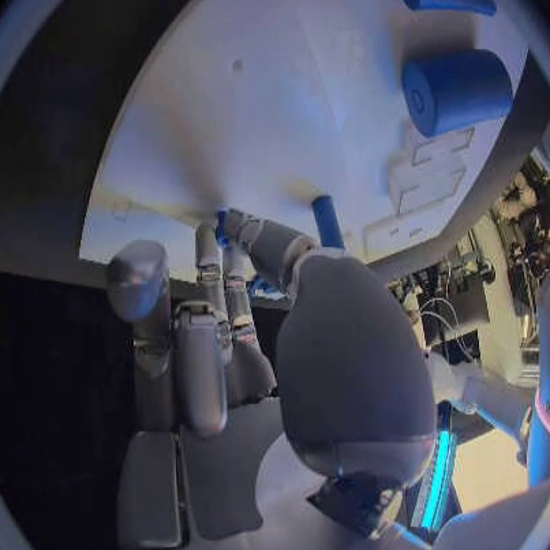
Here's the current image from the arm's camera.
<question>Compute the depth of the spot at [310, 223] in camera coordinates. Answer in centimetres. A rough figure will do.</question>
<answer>18 centimetres</answer>
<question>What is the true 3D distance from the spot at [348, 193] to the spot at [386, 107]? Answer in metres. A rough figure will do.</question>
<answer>0.07 metres</answer>
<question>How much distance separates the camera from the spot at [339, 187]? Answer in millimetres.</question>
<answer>143 millimetres</answer>
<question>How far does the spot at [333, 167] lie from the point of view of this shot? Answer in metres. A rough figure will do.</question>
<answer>0.12 metres</answer>
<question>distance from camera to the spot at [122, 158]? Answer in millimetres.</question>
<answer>74 millimetres</answer>
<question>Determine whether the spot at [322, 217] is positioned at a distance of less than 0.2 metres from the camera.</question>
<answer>yes</answer>
